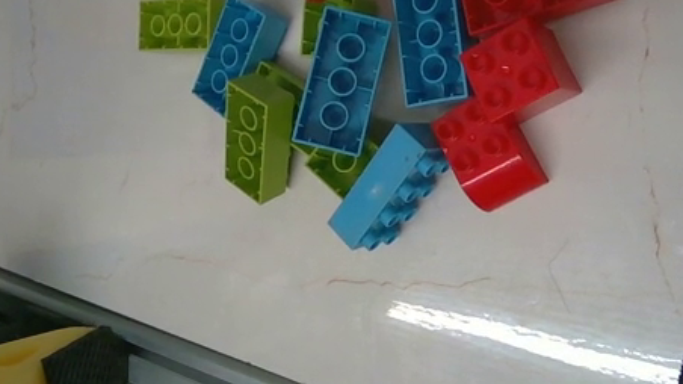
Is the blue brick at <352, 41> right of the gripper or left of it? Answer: Left.
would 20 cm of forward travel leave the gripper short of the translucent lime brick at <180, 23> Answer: Yes.
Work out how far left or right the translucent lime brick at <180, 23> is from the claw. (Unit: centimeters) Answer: 13 cm to the left.
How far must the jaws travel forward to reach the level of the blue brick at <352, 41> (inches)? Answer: 8 in.
